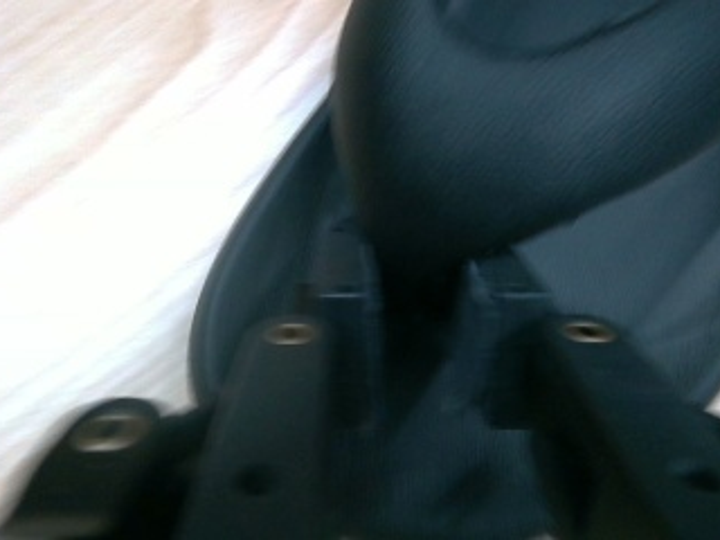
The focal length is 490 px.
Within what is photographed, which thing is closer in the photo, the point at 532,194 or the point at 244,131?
the point at 532,194

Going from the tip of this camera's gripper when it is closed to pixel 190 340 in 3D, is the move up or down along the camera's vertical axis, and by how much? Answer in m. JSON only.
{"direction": "down", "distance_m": 0.022}

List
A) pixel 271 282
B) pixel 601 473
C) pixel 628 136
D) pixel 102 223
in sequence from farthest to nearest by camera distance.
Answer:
1. pixel 102 223
2. pixel 271 282
3. pixel 628 136
4. pixel 601 473

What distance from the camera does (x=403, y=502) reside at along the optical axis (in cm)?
10.6

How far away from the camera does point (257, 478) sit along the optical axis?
5.4 centimetres

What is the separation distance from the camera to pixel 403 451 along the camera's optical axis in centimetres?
10.8

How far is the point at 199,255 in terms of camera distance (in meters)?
0.134

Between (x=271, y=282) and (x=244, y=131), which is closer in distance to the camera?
(x=271, y=282)

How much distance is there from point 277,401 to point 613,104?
69mm

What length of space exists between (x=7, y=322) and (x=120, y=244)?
0.118 feet

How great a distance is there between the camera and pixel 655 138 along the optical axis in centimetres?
7.9

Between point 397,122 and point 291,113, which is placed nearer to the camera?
point 397,122

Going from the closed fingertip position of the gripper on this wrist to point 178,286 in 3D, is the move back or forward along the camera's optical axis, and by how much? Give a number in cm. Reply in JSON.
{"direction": "forward", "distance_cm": 2.5}

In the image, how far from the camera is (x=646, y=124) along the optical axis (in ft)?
0.255

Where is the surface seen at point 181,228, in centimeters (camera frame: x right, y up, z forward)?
(-4.9, 1.1, 13.6)

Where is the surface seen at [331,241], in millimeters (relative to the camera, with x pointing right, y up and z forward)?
(-6, 6, 100)

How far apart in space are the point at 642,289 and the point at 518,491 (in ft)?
0.198

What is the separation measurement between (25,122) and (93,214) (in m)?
0.037

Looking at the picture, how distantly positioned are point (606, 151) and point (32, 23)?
0.168 metres

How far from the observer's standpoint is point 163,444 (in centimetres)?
6.3

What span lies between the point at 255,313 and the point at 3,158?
94 mm

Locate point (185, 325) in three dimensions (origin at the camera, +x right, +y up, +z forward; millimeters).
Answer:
(-45, -14, 129)

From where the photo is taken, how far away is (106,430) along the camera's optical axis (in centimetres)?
6.4

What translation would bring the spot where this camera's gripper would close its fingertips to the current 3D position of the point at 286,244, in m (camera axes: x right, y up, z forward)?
(-0.026, 0.002, 0.013)

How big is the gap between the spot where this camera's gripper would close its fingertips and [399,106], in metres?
0.033

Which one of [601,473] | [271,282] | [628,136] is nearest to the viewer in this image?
[601,473]

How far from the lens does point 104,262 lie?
13.5 cm
